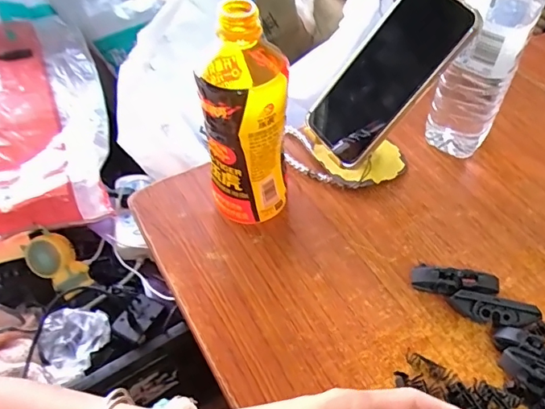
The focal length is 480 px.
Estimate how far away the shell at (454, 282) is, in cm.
40.1
